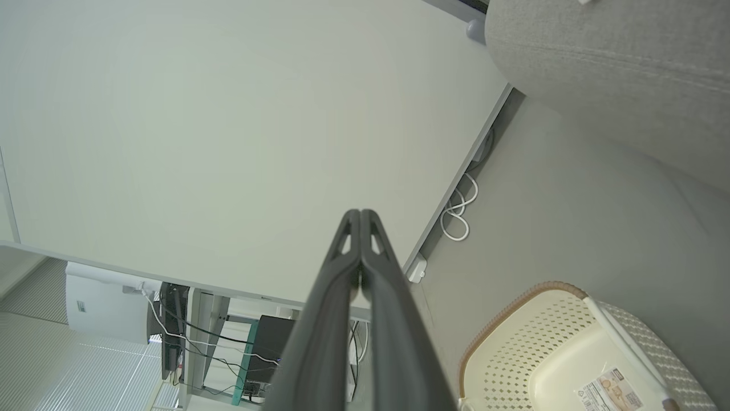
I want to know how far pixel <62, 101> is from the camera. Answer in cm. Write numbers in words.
fifty-nine centimetres
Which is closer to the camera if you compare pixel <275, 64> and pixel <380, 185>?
pixel <275, 64>
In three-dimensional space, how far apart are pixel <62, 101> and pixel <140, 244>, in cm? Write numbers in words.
forty-one centimetres
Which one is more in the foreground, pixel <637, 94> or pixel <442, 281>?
pixel <637, 94>
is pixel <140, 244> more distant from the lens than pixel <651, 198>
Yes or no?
yes
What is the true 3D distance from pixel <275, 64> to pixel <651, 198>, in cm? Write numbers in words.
seventy-three centimetres
